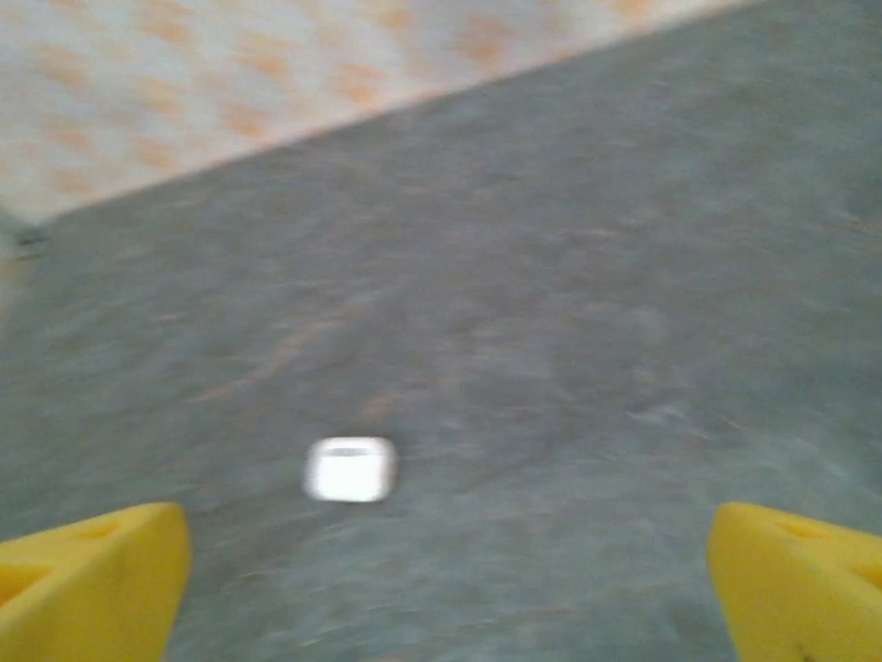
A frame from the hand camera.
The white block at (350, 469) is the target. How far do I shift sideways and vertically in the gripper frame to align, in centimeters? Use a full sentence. To center the white block at (350, 469) on the tool axis, the gripper moves 6.7 centimeters to the left and 18.0 centimeters down.
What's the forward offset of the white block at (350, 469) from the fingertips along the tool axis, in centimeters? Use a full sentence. Counting only the direction the gripper points, the white block at (350, 469) is ahead of the jaw tips by 22.4 centimeters.
